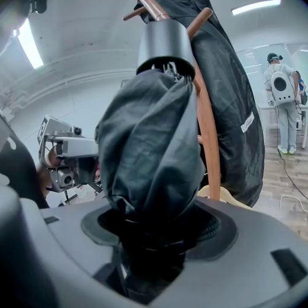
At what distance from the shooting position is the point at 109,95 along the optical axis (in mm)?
2756

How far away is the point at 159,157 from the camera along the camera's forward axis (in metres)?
0.062

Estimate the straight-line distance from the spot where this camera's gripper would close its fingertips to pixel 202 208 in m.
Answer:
0.058

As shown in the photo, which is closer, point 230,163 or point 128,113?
point 128,113

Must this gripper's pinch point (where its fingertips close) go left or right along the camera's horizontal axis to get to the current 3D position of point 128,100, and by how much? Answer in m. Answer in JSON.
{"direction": "left", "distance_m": 0.021}

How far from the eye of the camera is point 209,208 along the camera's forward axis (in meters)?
0.064

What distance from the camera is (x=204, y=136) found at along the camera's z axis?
0.174 m

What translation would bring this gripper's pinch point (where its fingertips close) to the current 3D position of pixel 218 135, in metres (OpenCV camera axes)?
(0.127, -0.089, 0.048)

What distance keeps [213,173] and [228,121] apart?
0.419 feet

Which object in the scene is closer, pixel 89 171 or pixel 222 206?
pixel 222 206

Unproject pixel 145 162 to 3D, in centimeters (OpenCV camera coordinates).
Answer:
(-0.6, 0.6, 6.2)

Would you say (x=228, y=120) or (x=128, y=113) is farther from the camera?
(x=228, y=120)

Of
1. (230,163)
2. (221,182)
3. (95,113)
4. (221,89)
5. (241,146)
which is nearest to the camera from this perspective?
(221,89)

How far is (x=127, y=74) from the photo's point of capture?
9.296 ft

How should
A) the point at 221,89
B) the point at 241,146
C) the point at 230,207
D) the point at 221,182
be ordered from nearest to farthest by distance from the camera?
the point at 230,207, the point at 221,89, the point at 241,146, the point at 221,182

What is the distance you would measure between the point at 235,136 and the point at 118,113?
195 mm

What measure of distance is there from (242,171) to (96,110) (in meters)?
3.641

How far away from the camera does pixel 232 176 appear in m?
0.174

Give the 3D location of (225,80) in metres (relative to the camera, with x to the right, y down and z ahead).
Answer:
(0.123, -0.131, 0.105)

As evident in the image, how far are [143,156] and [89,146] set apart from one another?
10.4cm

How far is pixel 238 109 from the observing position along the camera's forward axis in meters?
0.113

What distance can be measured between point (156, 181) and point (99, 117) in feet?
11.527

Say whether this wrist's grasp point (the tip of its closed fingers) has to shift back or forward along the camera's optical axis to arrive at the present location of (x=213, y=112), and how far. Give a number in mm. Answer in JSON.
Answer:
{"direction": "forward", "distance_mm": 32}

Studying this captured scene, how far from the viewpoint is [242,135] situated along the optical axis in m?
0.124

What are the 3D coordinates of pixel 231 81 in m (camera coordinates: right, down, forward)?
(0.136, -0.131, 0.102)

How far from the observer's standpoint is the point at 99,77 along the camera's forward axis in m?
2.323
